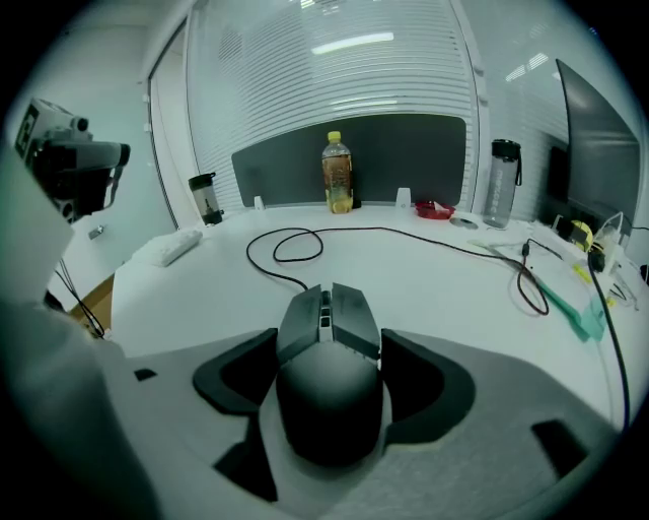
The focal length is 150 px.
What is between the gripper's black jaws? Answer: A dark computer mouse is between the jaws.
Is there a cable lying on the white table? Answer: Yes, there is.
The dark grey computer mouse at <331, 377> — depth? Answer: Its depth is about 2.9 in.
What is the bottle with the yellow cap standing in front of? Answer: A dark rectangular panel
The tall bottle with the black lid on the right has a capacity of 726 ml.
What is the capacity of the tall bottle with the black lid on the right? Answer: Its capacity is 726 ml.
